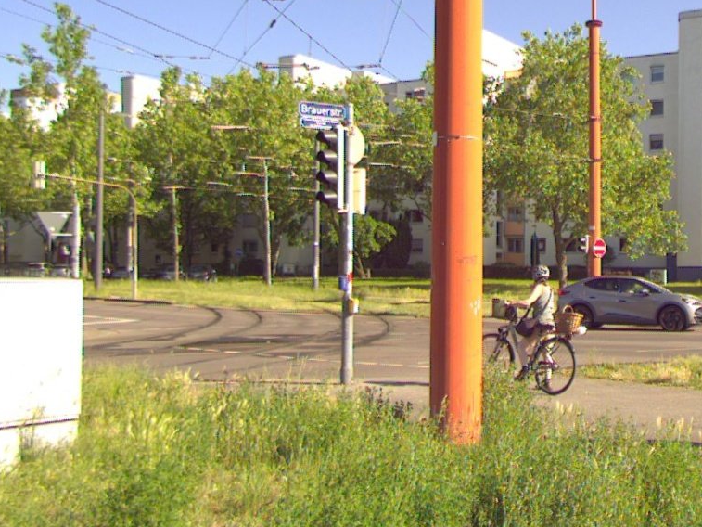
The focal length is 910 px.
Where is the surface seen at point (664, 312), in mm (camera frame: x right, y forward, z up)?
(9075, 25396, -1360)

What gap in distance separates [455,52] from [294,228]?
69.5 meters

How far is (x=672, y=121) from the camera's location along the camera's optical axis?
72.4 meters

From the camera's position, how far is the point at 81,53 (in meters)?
49.5

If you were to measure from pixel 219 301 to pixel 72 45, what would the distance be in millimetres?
17313

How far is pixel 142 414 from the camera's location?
816cm

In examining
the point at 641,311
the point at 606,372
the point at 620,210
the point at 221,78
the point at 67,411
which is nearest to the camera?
the point at 67,411

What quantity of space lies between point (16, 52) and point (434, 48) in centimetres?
4387

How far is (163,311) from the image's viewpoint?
107ft

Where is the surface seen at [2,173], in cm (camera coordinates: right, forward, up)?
(-2641, 7637, 678)

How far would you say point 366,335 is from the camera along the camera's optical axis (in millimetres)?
22343

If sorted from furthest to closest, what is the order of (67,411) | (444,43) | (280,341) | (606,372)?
1. (280,341)
2. (606,372)
3. (67,411)
4. (444,43)

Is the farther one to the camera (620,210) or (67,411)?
(620,210)

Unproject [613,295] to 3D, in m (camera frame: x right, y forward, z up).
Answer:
(7.74, 26.13, -0.92)

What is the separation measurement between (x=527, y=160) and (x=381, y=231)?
90.0ft

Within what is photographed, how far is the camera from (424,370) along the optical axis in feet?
25.0

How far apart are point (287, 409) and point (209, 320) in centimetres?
2111

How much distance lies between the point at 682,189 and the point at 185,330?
53.0 meters

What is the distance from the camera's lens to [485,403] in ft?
24.7

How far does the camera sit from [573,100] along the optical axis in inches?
2048

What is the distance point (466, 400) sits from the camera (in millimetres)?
7650

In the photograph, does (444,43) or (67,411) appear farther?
(67,411)

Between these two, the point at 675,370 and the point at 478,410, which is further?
the point at 675,370
